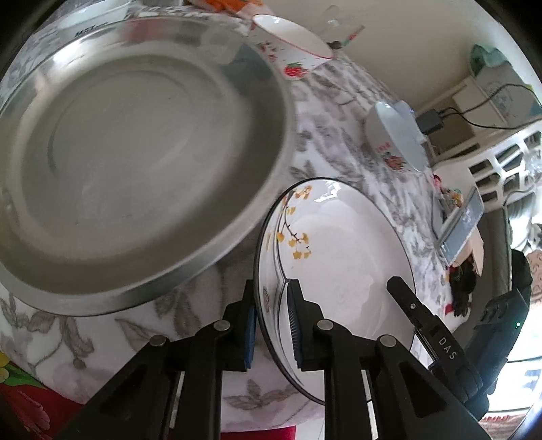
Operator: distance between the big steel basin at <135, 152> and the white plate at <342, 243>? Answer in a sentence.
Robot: The segment joining the big steel basin at <135, 152> and the white plate at <342, 243> has a length of 177 mm.
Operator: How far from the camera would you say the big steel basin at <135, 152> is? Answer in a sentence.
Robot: The depth at the big steel basin at <135, 152> is 103 mm.
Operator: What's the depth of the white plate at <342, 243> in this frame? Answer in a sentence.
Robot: In camera coordinates, the white plate at <342, 243> has a depth of 178 mm.
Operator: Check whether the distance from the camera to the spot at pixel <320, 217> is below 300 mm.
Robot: Yes
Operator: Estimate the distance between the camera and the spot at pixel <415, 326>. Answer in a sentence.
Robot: Seen from the camera, the spot at pixel <415, 326> lies at a depth of 136 mm.
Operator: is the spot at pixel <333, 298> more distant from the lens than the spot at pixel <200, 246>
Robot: Yes
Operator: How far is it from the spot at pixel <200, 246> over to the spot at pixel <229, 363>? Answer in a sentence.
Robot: In the real scene, the spot at pixel <200, 246> and the spot at pixel <229, 363> are separated by 46 mm, point to point.
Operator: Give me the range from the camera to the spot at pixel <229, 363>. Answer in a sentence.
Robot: The range from the camera to the spot at pixel <229, 363> is 65 mm.
